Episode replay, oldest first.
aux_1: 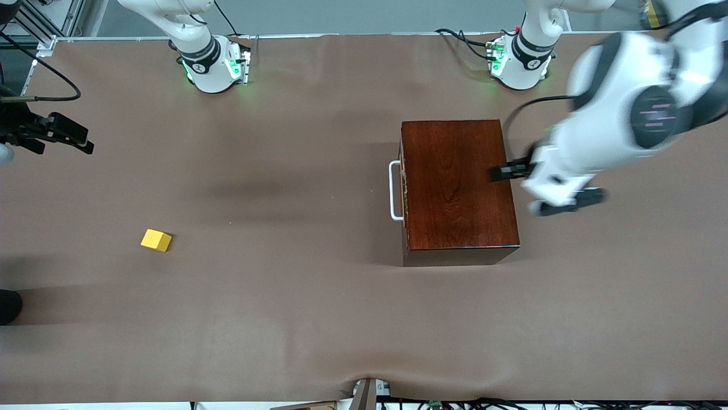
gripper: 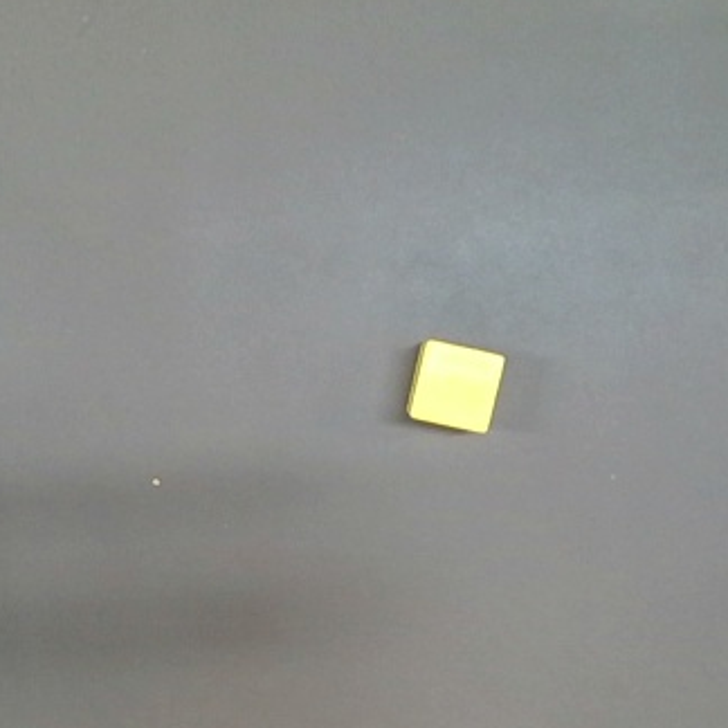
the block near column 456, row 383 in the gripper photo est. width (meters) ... 0.058
